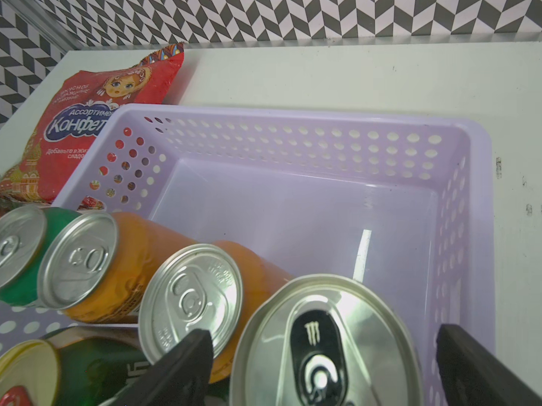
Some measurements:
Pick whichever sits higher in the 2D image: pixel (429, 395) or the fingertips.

The fingertips are higher in the 2D image.

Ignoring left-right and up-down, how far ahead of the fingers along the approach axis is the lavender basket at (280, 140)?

0.162 m along the approach axis.

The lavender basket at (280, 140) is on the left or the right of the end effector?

Left, that's it.

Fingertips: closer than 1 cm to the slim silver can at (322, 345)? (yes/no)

no

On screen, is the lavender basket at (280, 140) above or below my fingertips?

The lavender basket at (280, 140) appears above the fingertips in the 2D image.

